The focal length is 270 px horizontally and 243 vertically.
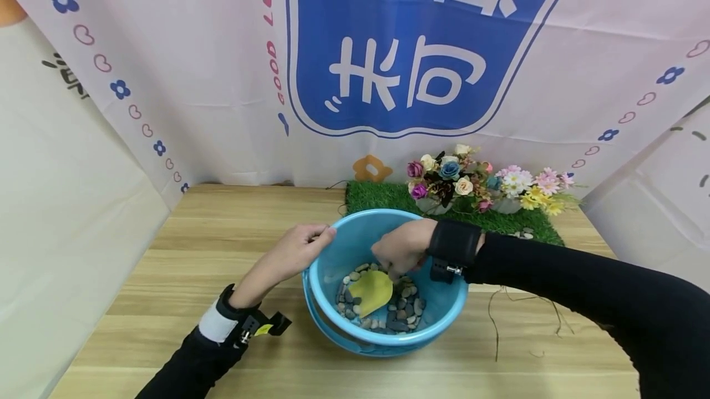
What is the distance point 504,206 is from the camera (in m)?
0.641

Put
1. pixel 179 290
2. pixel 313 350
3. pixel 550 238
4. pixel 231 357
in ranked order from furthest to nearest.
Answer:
1. pixel 550 238
2. pixel 179 290
3. pixel 313 350
4. pixel 231 357

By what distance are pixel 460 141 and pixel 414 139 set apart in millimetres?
100

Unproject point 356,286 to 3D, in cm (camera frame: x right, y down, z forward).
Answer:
(-1.2, 17.8, 49.5)

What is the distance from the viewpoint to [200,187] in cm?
69.4

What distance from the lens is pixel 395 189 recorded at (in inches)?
26.79

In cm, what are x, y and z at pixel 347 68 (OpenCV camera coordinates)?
(-2.6, -24.1, 43.8)

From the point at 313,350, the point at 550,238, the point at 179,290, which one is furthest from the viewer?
the point at 550,238

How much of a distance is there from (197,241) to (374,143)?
44.4 cm

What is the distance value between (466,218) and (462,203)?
1.77 inches

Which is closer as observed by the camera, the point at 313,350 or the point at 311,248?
the point at 311,248

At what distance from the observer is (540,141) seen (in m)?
0.582

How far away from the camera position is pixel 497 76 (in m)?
0.462

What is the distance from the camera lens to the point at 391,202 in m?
0.650

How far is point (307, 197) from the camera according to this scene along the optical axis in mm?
674

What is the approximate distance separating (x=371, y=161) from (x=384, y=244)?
0.299 metres

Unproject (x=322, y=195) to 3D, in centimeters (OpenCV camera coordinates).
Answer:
(-10.5, -1.3, 68.3)

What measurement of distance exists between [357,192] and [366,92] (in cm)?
26.2

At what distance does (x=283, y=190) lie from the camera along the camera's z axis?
2.284 ft

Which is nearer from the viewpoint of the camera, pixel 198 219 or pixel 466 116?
pixel 466 116

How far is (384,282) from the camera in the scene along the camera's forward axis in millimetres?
463

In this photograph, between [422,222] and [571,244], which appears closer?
[422,222]

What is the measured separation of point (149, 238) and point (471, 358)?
0.666 meters
